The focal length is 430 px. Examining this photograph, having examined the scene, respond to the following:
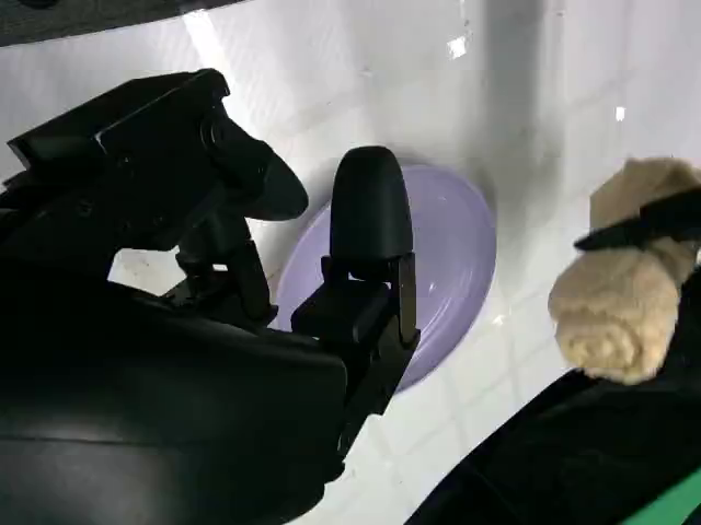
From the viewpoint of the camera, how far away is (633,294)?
0.769 feet

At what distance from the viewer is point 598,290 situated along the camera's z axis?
24.6cm

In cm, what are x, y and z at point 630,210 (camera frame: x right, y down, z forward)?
(18.0, -3.6, 27.4)

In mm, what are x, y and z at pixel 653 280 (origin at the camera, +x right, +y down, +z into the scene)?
(167, 8, 234)

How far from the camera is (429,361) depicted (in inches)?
15.04

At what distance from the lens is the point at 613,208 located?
11.30 inches

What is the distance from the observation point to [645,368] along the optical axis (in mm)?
239

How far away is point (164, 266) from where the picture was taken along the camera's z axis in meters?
0.25

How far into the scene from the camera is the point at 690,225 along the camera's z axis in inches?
9.05

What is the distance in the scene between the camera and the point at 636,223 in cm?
24.7

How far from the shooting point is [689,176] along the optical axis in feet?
0.85

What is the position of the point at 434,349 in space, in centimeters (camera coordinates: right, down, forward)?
(7.5, 7.4, 38.4)
